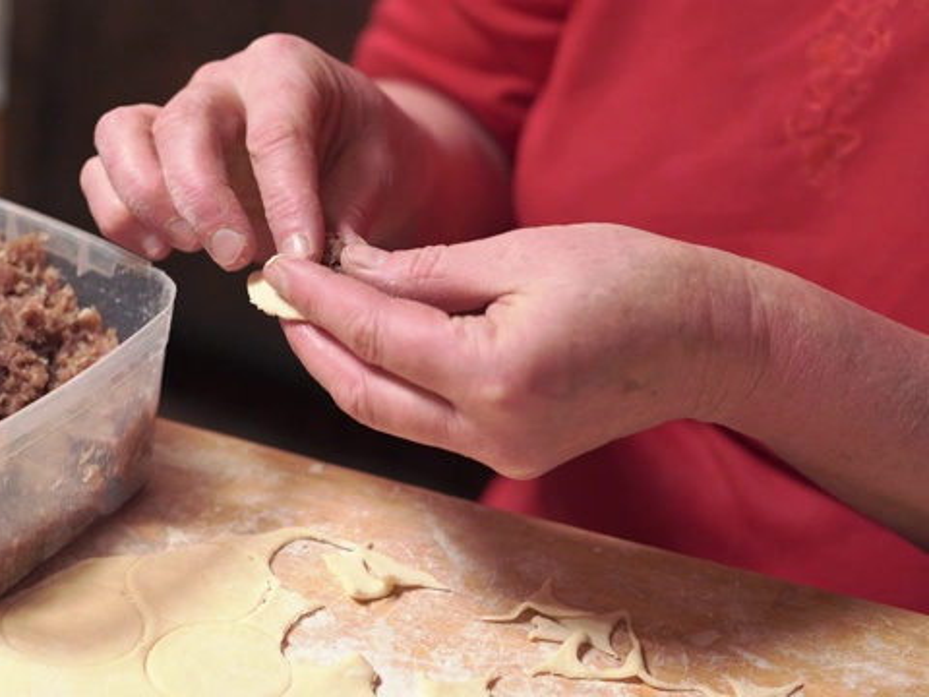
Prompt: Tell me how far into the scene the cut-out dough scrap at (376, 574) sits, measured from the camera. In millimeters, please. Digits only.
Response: 745

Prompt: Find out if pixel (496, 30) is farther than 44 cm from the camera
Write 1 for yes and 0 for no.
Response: 1

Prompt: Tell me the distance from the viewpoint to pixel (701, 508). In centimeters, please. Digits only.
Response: 82.0

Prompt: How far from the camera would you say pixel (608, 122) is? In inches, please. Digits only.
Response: 33.1

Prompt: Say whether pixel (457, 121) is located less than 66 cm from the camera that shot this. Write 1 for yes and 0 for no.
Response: 0

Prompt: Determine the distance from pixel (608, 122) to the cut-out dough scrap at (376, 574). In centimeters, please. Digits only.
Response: 22.8

